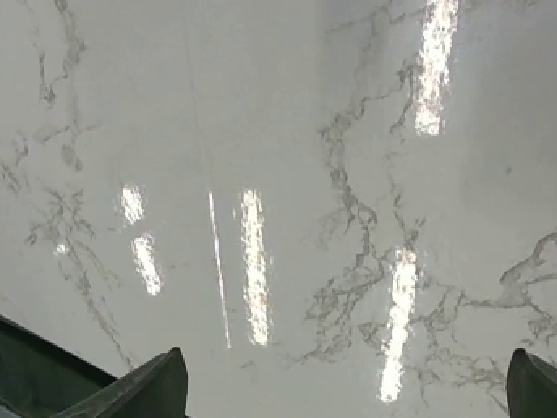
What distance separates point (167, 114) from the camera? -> 256 mm
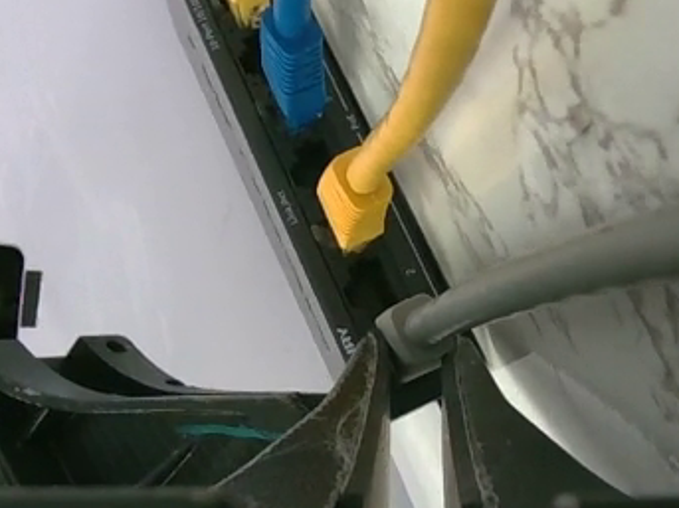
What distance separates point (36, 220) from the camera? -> 508 mm
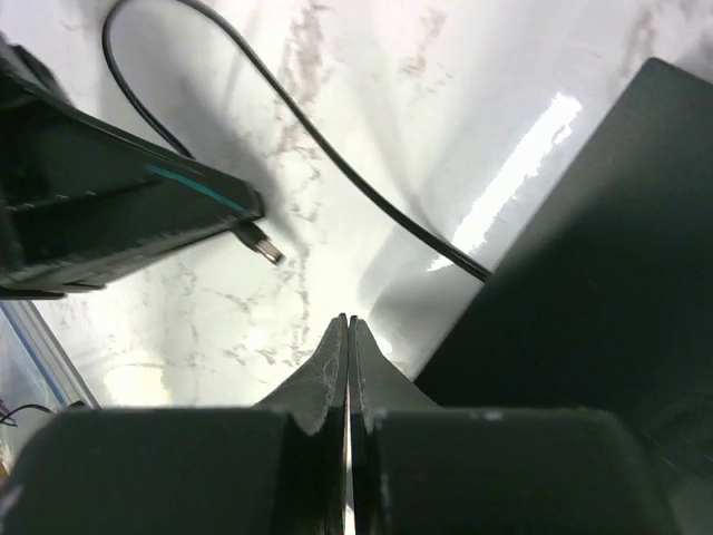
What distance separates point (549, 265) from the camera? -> 109 mm
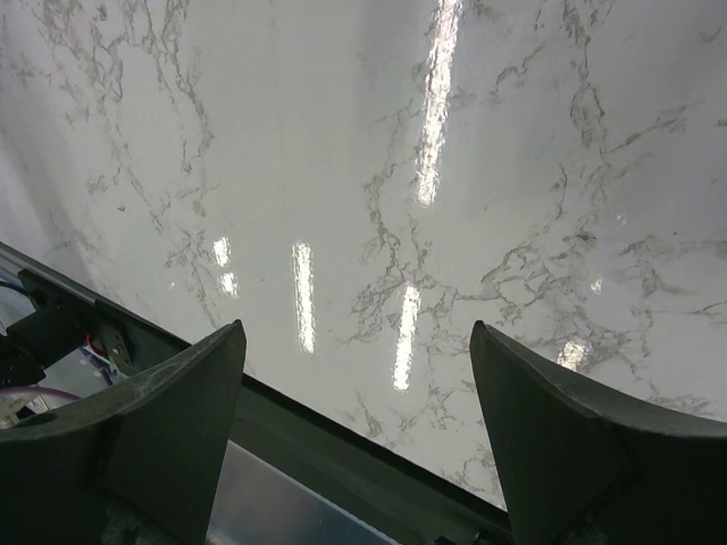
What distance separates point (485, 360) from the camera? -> 132 mm
